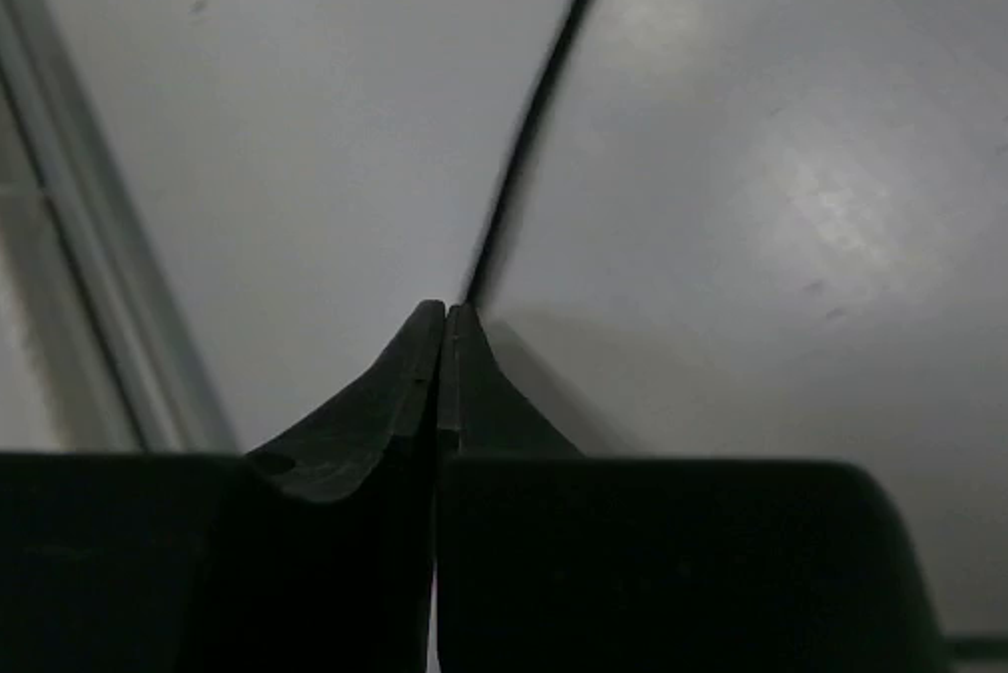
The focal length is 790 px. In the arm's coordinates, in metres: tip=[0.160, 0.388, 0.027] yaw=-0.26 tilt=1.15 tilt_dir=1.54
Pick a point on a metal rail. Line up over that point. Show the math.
Metal rail: at (18, 148)
Where the gripper would land: (469, 327)
Gap right in the image ≈ -0.154 m
Gap up in the image ≈ 0.059 m
Image right, in the arm's axes = (cos(yaw), sin(yaw)) = (cos(-0.26), sin(-0.26)) = (0.966, -0.257)
Image up, in the arm's axes = (-sin(yaw), cos(yaw)) = (0.257, 0.966)
Move = gap right × image right + gap up × image up = -0.154 × (0.966, -0.257) + 0.059 × (0.257, 0.966) = (-0.134, 0.097) m
Goal = tip + move = (0.160, 0.388) + (-0.134, 0.097) = (0.026, 0.485) m
Length of the move = √((-0.134)² + 0.097²) = 0.165 m
Lined up before the move (within 0.02 m)? 0.165 ≥ 0.02, so no
